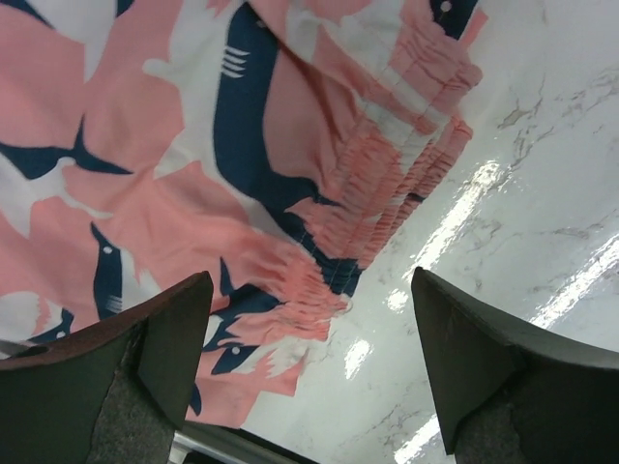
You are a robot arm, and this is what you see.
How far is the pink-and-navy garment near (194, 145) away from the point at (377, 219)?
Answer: 8.4 cm.
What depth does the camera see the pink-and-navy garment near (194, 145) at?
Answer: 16.3 cm.
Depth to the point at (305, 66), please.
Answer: 13.6 cm.
